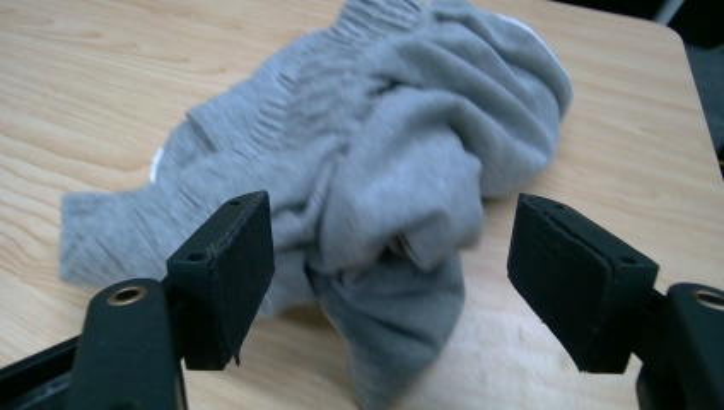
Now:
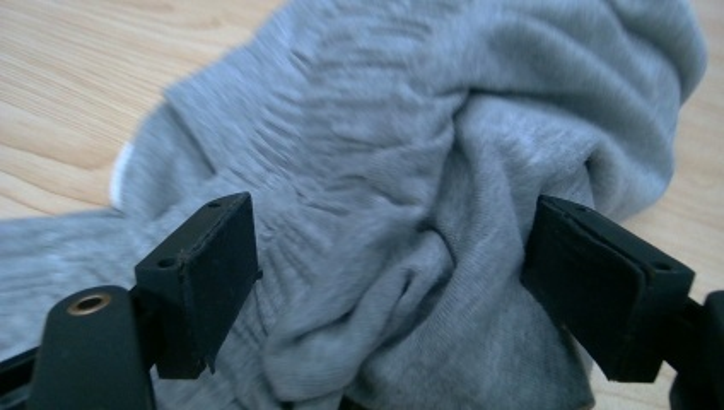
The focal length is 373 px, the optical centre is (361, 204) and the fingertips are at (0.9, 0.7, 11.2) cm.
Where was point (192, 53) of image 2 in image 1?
[204, 91]
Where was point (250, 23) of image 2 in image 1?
[248, 69]
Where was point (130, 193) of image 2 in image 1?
[162, 179]
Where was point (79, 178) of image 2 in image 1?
[118, 177]
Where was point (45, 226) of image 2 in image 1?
[103, 196]
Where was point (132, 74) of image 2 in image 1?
[158, 106]
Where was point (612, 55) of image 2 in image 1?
[496, 73]
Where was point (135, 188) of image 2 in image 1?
[166, 175]
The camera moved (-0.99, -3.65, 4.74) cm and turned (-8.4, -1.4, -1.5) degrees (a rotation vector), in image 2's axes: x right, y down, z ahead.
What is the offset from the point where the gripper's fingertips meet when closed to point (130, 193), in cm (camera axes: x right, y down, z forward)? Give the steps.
Same point in image 1: (162, 179)
Lens distortion: small
Corrected for the turn = (162, 179) rotated by (8.4, 1.4, 1.5) degrees = (171, 119)
Shift in y = 119 - 193 = -74 px
Pixels from centre = 119 - 204 = -85 px
Depth = (focal length * move down - pixels from centre * move ahead) / shift = (373 * (-3.65) - (-85) * 4.74) / (-74) = (-1361.45 - (-402.9)) / (-74) = -958.55 / (-74) = 13.0 cm
Right of the camera = (x - centre x) * depth / focal length = (130 - 361) * 13.0 / 373 = -8.1 cm
Down from the camera = (y - centre y) * depth / focal length = (193 - 204) * 13.0 / 373 = -0.4 cm
Offset = (right, down, depth) - fingertips = (-8.1, -0.4, 13.0) - (0.9, 0.7, 11.2) = (-9.0, -1.1, 1.8) cm
Between the fingers? no
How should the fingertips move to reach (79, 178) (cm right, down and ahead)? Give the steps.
Same point in image 1: (118, 177)
Lens distortion: small
Corrected for the turn = (118, 177) rotated by (8.4, 1.4, 1.5) degrees = (127, 116)
Shift in y = 116 - 178 = -62 px
Pixels from centre = 116 - 204 = -88 px
Depth = (focal length * move down - pixels from centre * move ahead) / shift = (373 * (-3.65) - (-88) * 4.74) / (-62) = (-1361.45 - (-417.12)) / (-62) = -944.33 / (-62) = 15.2 cm
Right of the camera = (x - centre x) * depth / focal length = (79 - 361) * 15.2 / 373 = -11.5 cm
Down from the camera = (y - centre y) * depth / focal length = (178 - 204) * 15.2 / 373 = -1.1 cm
Offset = (right, down, depth) - fingertips = (-11.5, -1.1, 15.2) - (0.9, 0.7, 11.2) = (-12.4, -1.8, 4.0) cm
Between the fingers? no
